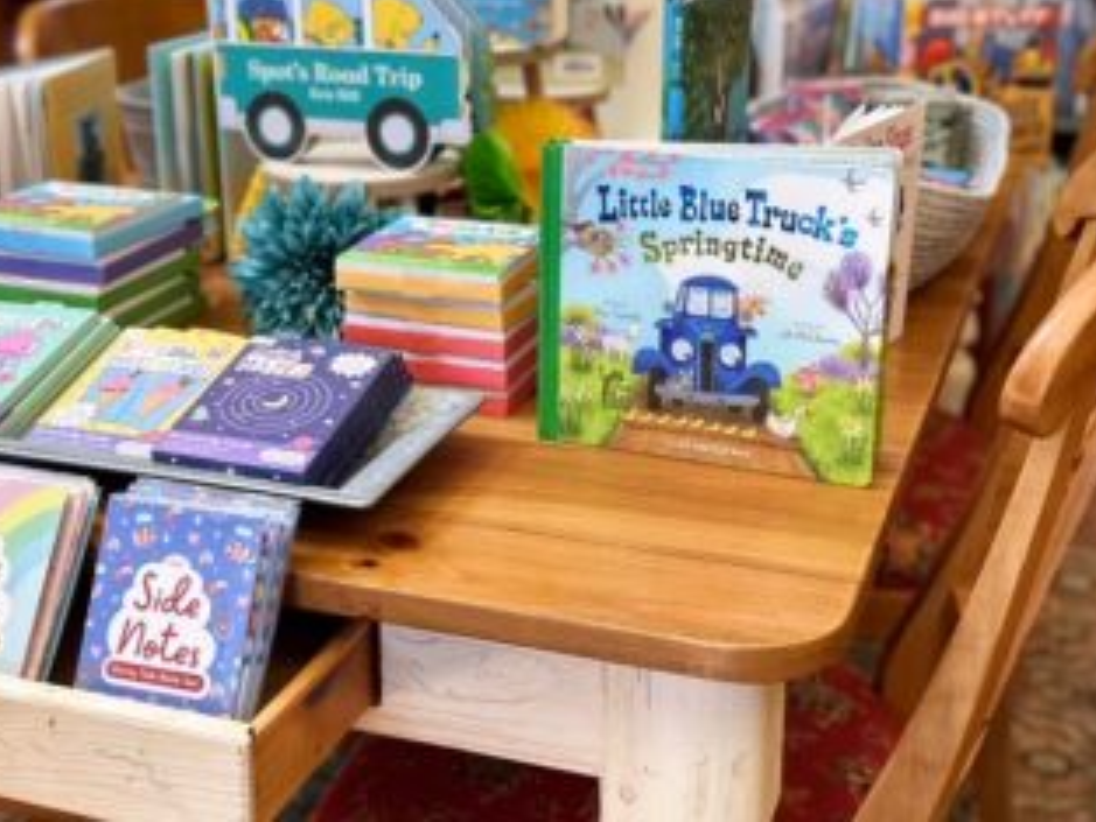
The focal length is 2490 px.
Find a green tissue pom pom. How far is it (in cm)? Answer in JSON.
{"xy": [299, 257], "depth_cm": 171.2}
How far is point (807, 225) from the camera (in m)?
1.491
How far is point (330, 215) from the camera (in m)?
1.712
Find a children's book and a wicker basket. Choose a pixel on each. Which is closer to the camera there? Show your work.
Children's book: pixel (719, 302), depth ~ 152.5 cm
Wicker basket: pixel (954, 201), depth ~ 190.5 cm
Compare the depths: 152.5 < 190.5
Answer: children's book
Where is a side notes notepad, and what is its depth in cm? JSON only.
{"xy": [187, 596], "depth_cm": 141.5}
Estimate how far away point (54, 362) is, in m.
1.581
